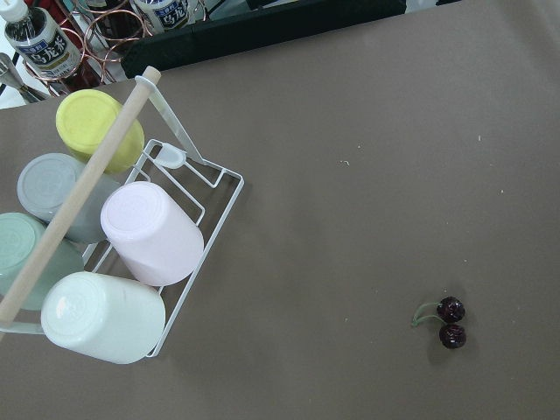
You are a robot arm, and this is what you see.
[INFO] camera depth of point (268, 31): 53.3 cm
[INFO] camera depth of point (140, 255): 33.1 cm
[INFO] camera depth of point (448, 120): 50.5 cm
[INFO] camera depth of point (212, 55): 54.8 cm
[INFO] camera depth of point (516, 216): 46.5 cm
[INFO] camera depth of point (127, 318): 32.2 cm
